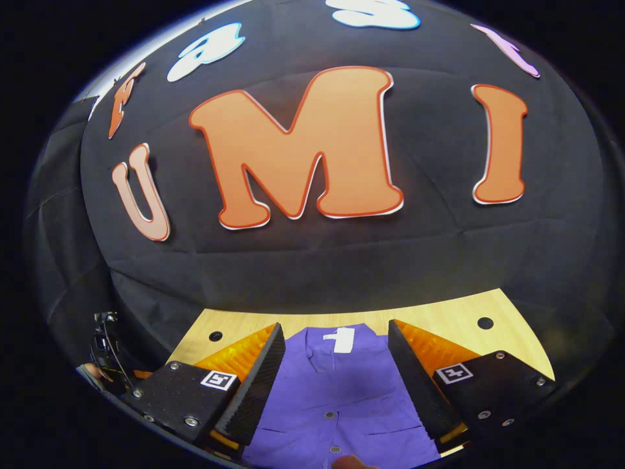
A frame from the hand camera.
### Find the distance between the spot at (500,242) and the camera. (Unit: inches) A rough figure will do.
14 in

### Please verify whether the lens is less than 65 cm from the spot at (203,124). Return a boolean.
true

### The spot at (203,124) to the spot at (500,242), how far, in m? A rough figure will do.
0.71 m

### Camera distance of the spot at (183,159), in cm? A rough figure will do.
34 cm

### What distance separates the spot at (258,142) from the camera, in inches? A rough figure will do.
12 in

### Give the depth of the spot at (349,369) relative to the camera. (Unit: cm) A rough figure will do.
39 cm

